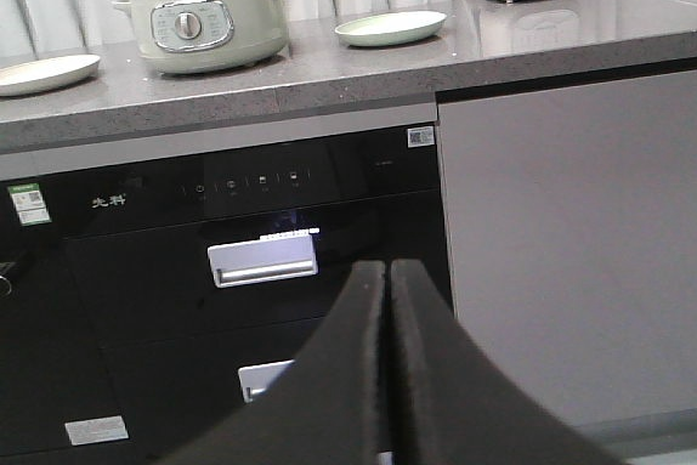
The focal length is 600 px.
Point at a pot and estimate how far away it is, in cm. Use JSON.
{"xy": [225, 24], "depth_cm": 92.1}
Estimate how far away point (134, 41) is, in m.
1.44
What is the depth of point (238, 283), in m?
0.98
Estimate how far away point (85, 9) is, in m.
1.44
